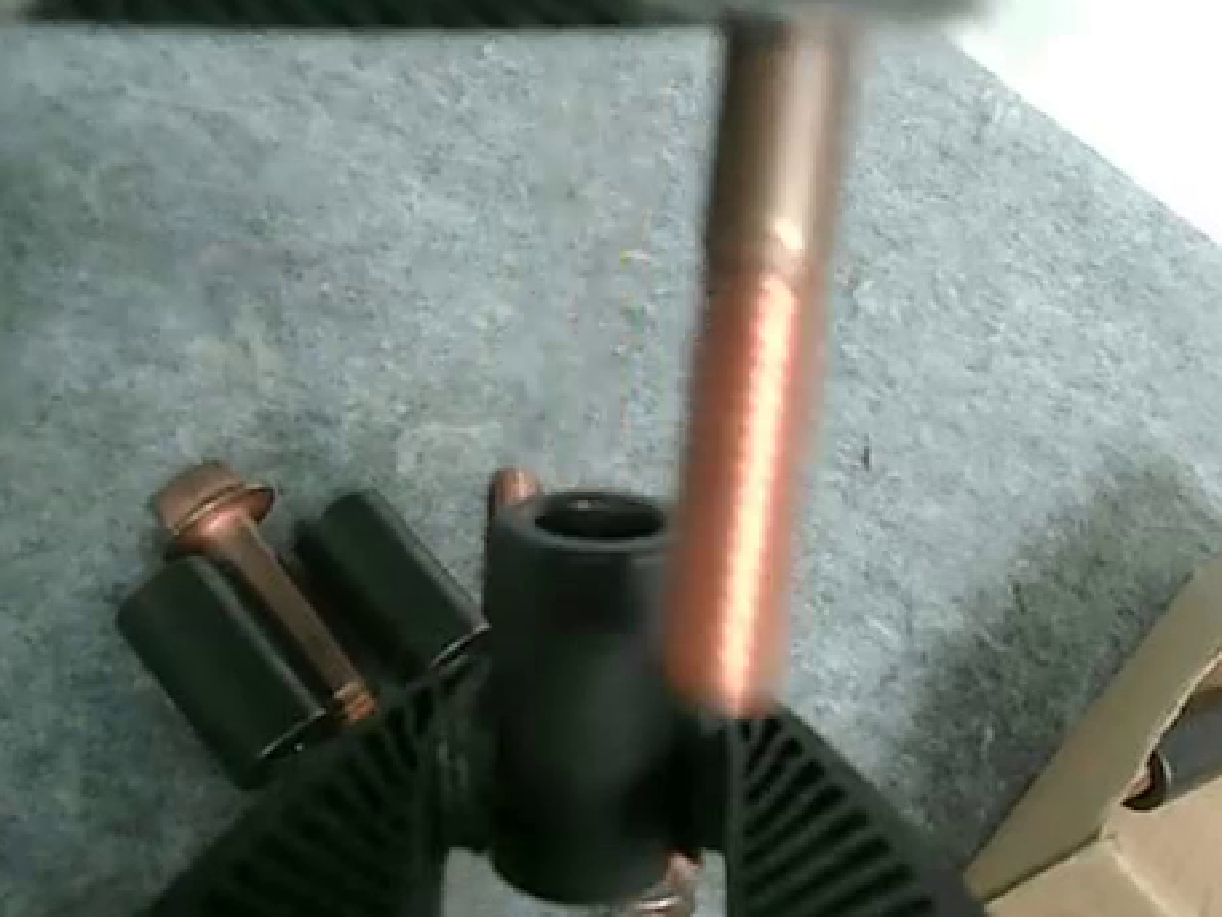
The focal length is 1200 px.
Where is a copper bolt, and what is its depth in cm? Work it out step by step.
Pixel: (790, 73)
Edges: (714, 711), (794, 26)
Size in pixels = √((794 - 714)² + (711 - 26)²) = 690 px
True size ≈ 4.2 cm
Depth = focal length · true size / size in pixels = 1200 · 4.2 / 690 = 7.3 cm
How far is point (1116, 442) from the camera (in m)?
0.32
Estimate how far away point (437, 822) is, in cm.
10.5
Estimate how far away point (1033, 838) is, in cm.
20.1
